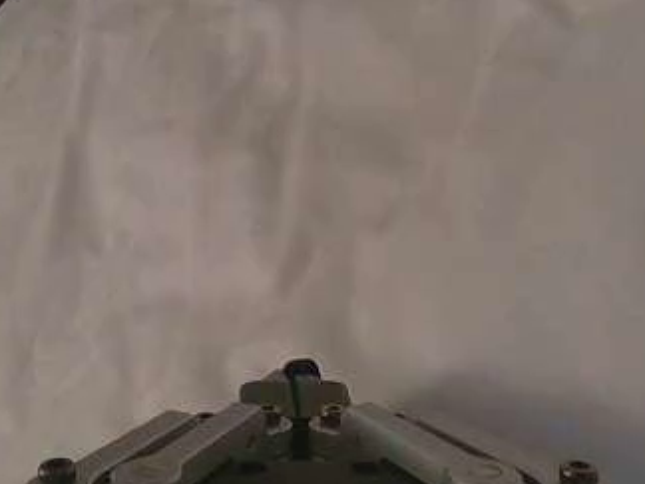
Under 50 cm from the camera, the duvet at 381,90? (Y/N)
Y
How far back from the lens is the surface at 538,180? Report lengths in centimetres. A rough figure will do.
27 cm.
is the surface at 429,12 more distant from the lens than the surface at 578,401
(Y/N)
Y
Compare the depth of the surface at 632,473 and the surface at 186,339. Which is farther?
The surface at 186,339 sits farther back.
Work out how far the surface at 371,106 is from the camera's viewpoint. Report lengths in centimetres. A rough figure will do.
About 36 cm from the camera.
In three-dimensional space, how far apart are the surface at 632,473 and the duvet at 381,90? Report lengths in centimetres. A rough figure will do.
Best guess: 21 cm.
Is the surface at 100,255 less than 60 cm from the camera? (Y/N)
Y
